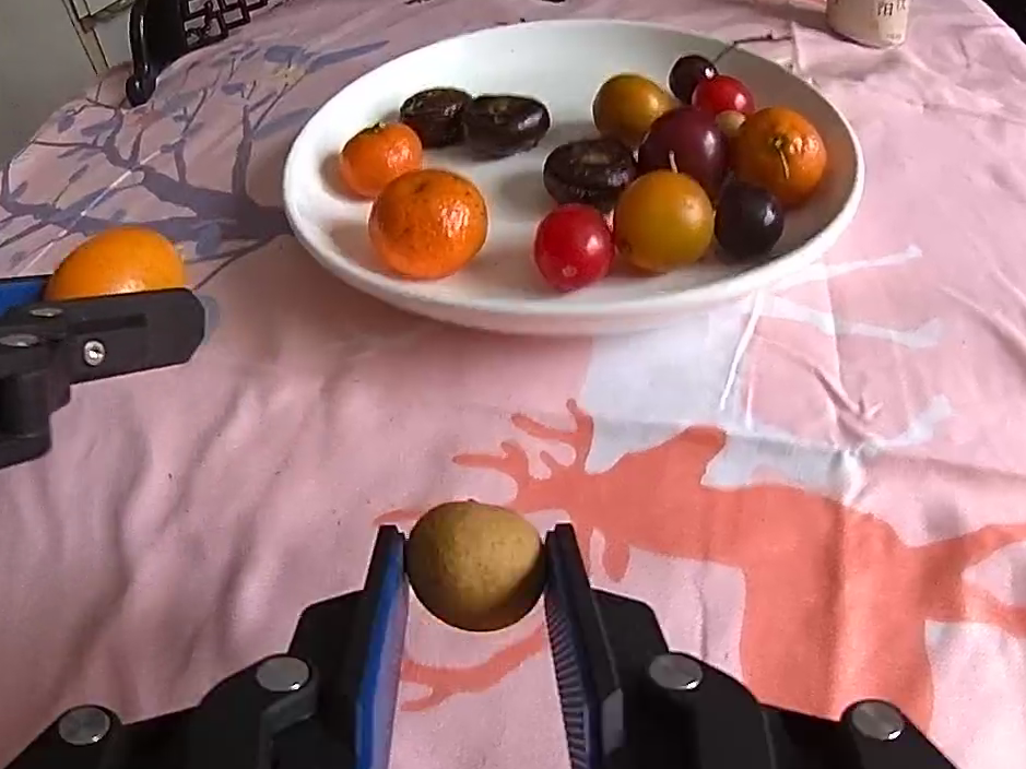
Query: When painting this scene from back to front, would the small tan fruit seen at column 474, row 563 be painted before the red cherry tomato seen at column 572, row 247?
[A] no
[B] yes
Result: A
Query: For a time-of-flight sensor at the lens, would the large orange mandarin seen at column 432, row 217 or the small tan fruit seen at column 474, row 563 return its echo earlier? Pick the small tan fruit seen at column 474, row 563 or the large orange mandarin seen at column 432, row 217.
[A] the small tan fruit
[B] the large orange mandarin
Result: A
